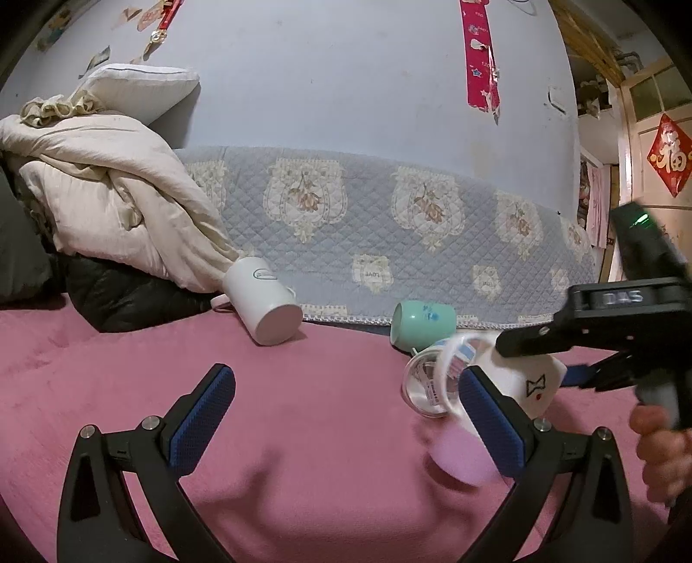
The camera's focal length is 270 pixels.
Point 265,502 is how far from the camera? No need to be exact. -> That's 5 inches.
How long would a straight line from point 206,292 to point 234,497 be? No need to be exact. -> Approximately 14 inches.
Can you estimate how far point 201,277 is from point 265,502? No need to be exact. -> 14 inches or so.
